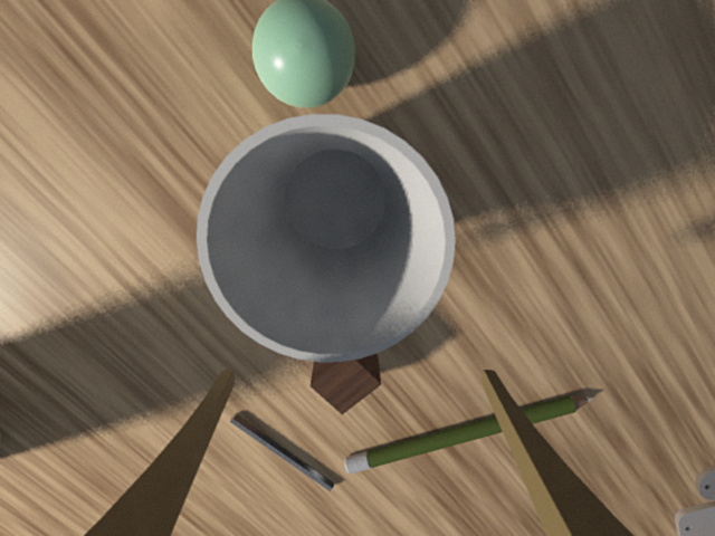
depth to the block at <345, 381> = 8.2 inches
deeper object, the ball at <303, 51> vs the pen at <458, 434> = the pen
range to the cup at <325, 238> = 8.2 inches
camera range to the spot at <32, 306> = 8.8 inches
